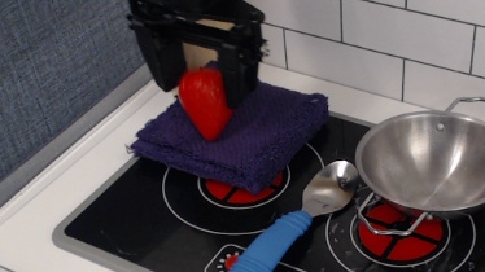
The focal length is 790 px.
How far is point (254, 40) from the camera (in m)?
0.48
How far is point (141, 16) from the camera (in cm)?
50.4
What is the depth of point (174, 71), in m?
0.54
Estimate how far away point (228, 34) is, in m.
0.49
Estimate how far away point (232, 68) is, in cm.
48.7
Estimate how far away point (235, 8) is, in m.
0.48
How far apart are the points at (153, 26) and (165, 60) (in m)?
0.03
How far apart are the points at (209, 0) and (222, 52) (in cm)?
3.2
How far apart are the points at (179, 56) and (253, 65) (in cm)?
6.1
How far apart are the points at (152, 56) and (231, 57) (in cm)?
6.5
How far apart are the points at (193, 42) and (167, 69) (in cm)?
3.8
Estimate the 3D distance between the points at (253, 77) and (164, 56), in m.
0.06
